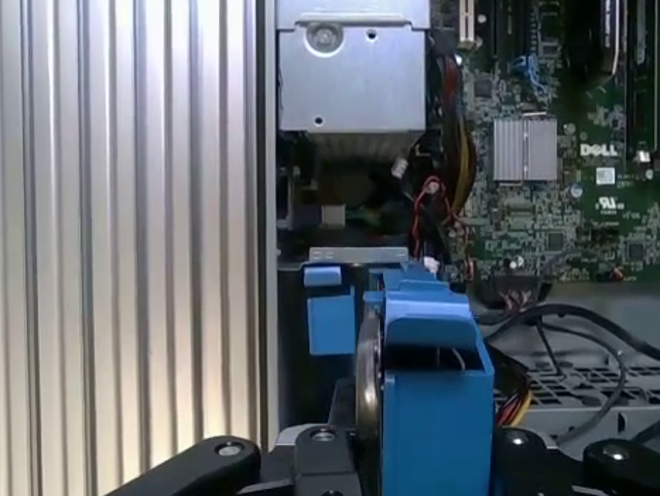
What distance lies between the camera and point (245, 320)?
413mm

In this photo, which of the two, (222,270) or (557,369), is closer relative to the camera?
(557,369)

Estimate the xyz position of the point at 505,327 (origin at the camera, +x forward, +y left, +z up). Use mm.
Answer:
(385, -123, -55)

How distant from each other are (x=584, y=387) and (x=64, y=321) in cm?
36.2

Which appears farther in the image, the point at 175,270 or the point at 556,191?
the point at 175,270

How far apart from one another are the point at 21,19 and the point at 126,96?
90mm

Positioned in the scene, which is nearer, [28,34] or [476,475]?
[476,475]

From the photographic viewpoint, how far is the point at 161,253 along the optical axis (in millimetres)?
412

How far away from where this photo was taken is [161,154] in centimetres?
40.6

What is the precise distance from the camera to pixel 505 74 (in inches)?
14.65

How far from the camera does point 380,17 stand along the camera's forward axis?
23.3cm

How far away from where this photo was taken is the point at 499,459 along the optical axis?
0.11 m

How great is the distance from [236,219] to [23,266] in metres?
0.16

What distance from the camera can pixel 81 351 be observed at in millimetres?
419

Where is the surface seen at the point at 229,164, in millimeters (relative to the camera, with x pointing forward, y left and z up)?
(405, 71, 60)

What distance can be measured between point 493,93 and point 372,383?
297 millimetres

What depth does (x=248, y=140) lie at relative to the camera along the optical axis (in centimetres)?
40.3
